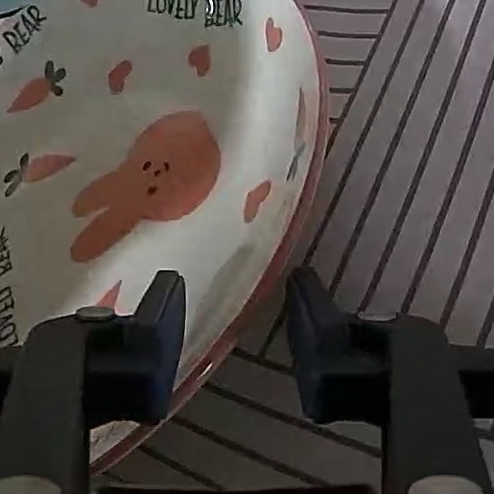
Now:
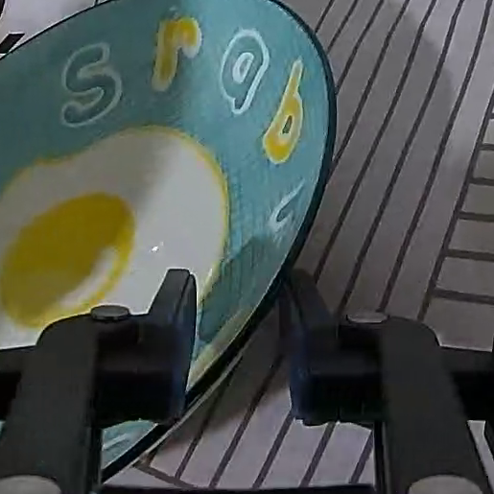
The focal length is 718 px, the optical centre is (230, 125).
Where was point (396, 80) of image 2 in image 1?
out of view
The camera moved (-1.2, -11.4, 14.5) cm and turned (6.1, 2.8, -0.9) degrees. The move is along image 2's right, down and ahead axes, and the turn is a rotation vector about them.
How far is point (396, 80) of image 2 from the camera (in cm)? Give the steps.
Match in image 1: out of view, so can't triangulate
Estimated depth: about 21.0 cm
